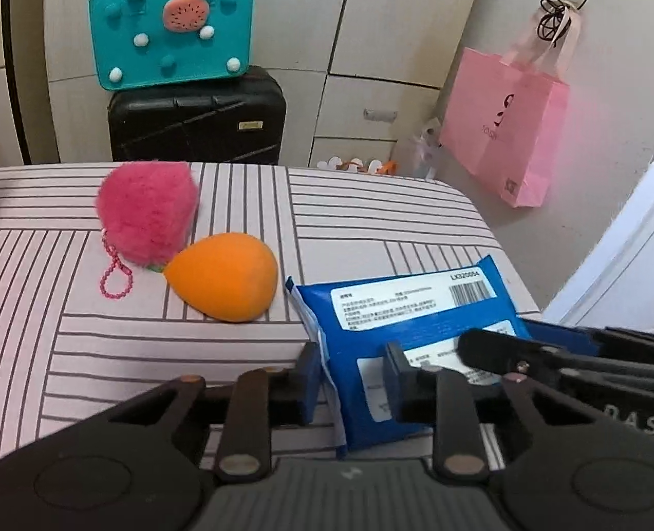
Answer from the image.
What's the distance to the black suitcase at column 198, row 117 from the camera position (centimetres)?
Around 65.0 centimetres.
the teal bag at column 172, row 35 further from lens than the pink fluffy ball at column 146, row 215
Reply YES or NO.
YES
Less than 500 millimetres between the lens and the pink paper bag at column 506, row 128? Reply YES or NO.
NO
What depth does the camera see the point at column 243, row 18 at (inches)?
That's 23.0 inches.
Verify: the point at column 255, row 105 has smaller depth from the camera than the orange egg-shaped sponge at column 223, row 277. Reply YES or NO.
NO
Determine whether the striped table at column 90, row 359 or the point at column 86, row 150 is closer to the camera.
The striped table at column 90, row 359.
